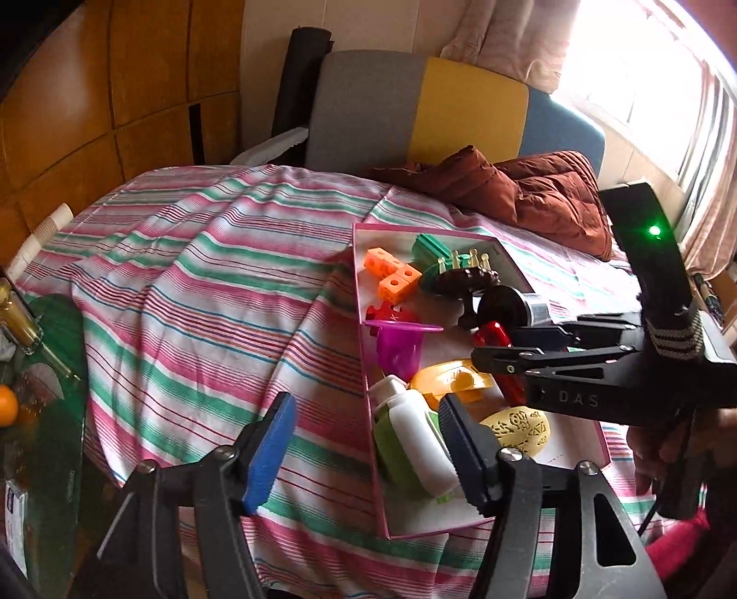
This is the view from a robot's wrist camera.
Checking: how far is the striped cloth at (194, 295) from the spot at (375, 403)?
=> ~21.3 centimetres
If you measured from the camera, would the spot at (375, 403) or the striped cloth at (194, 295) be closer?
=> the spot at (375, 403)
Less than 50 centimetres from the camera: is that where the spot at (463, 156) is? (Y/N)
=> Y
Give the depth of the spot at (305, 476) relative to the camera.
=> ~15.3 centimetres
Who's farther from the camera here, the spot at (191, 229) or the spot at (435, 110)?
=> the spot at (435, 110)
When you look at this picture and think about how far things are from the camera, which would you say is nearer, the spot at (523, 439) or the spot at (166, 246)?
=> the spot at (523, 439)
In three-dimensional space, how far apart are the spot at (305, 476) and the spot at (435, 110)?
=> ~99.5 centimetres
